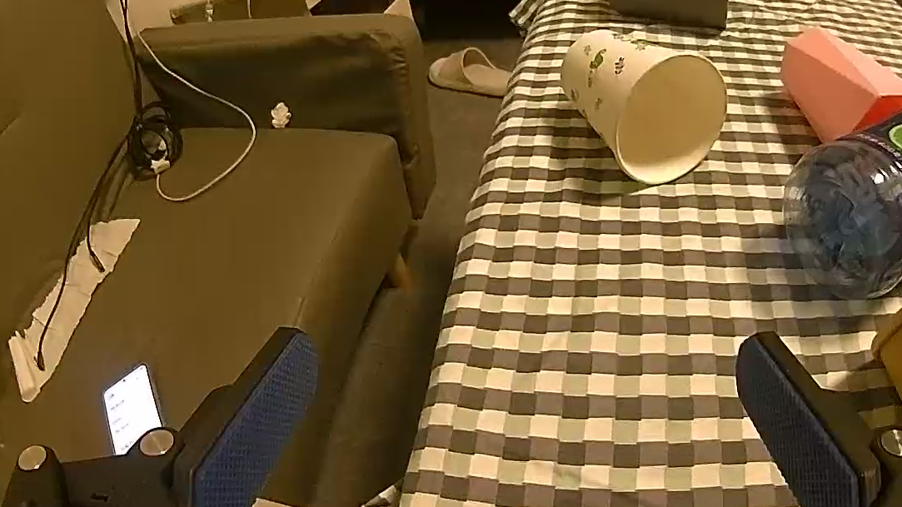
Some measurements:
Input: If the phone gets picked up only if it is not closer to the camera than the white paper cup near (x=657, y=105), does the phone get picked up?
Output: yes
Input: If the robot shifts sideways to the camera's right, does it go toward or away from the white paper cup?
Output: toward
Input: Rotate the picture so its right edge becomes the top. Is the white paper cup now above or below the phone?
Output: above
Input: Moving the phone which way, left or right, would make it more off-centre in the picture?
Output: left
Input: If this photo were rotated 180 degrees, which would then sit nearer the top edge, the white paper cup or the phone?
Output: the phone
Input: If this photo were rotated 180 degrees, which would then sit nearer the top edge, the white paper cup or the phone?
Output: the phone
